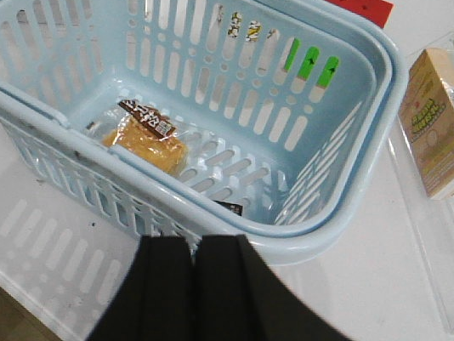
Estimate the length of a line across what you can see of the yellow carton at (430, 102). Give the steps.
Actual size: about 16.8 cm
Endpoints: (430, 48), (430, 196)
Apparent size = 196 - 48 = 148 px
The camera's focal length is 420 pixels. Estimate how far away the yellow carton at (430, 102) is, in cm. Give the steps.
Depth = focal length * actual size / apparent size = 420 * 16.8 / 148 = 47.7 cm
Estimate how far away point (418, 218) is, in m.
0.458
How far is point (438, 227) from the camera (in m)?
0.455
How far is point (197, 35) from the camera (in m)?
0.434
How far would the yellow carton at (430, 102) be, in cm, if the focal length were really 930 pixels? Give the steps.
Depth = focal length * actual size / apparent size = 930 * 16.8 / 148 = 105.6 cm
